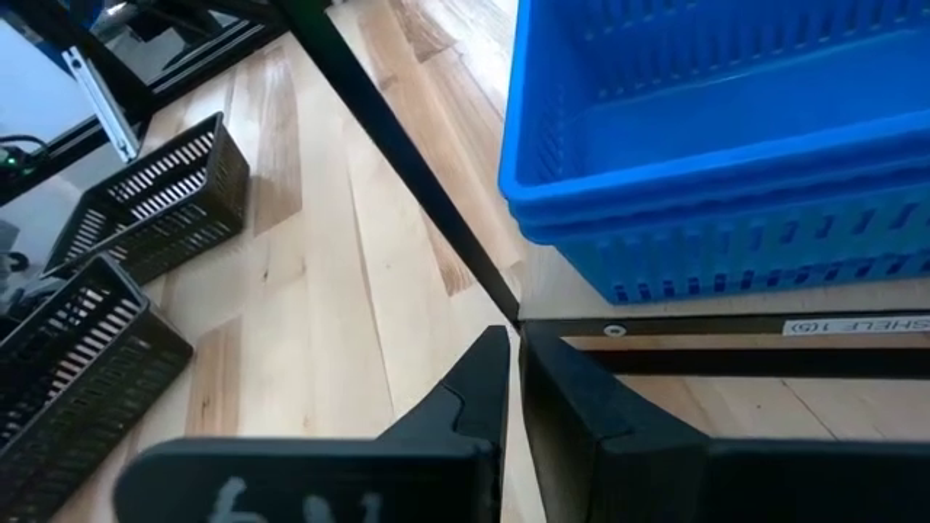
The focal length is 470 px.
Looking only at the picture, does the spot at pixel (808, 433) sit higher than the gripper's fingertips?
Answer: no
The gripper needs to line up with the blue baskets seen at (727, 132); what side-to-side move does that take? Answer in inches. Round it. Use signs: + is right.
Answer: 4
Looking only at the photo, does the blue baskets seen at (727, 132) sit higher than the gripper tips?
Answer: yes
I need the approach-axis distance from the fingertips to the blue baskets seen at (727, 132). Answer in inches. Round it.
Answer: 4
